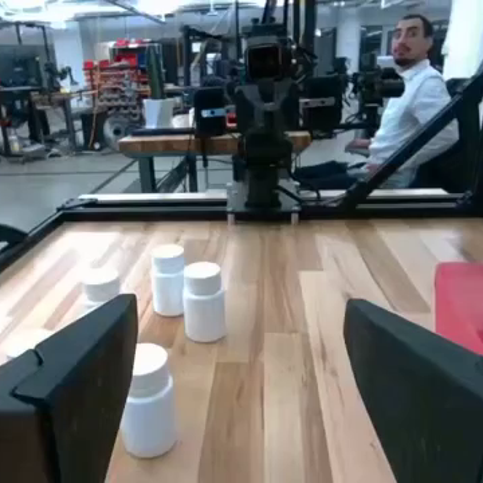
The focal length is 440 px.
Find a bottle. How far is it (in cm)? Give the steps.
Pixel: (204, 302)
Opposite edges: (201, 262), (206, 342)
Size in the image = sqrt((206 - 201)^2 + (342 - 262)^2) = 80 px
True size ≈ 7.9 cm
Distance from the camera = focal length * true size / size in the image = 440 * 7.9 / 80 = 43.5 cm
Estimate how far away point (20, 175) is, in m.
4.447
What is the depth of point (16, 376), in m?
0.065
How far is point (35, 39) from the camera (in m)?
4.570
